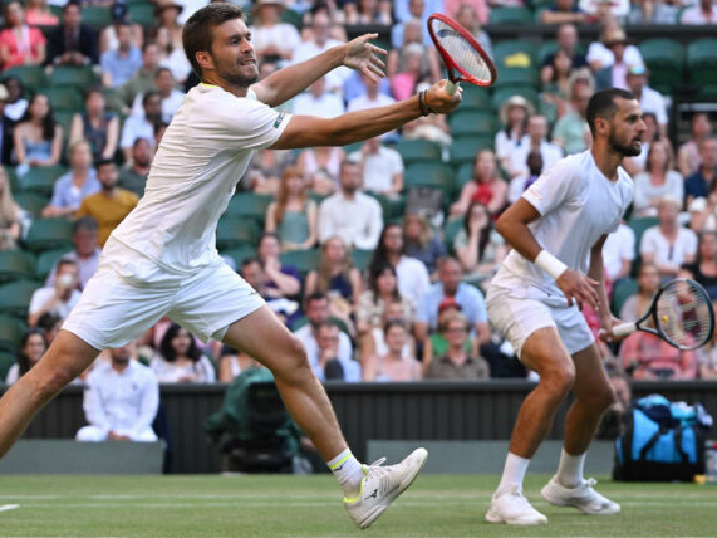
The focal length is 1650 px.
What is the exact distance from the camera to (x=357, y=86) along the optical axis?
55.1 ft

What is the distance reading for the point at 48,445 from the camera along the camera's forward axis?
13055 mm

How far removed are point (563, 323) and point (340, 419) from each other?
5.46 metres

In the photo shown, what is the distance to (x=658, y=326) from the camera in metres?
8.26

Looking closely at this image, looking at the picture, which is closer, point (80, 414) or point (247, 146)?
point (247, 146)

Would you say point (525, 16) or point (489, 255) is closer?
point (489, 255)

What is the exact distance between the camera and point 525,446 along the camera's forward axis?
299 inches

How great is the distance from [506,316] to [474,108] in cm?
948

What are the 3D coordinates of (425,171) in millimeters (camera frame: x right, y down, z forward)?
(642, -940, 15947)

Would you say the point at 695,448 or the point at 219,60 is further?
the point at 695,448

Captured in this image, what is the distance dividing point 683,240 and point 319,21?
4.37 meters

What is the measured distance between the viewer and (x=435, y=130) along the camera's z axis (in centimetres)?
1666

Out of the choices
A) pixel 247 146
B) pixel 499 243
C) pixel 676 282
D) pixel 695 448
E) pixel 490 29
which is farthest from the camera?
pixel 490 29

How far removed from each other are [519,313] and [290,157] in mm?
8586

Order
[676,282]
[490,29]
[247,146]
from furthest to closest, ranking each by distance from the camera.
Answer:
[490,29] → [676,282] → [247,146]

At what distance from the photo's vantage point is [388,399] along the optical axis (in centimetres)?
1327

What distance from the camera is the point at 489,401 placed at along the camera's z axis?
43.6 ft

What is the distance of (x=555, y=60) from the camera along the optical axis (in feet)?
55.5

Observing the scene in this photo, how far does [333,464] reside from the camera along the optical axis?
21.4 ft

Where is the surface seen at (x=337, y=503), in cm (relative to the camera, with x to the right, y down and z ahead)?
(-12, 129, 907)

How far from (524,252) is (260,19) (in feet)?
32.4

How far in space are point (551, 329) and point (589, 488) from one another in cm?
93

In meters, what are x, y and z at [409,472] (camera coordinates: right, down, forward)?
(0.20, 0.80, 6.54)
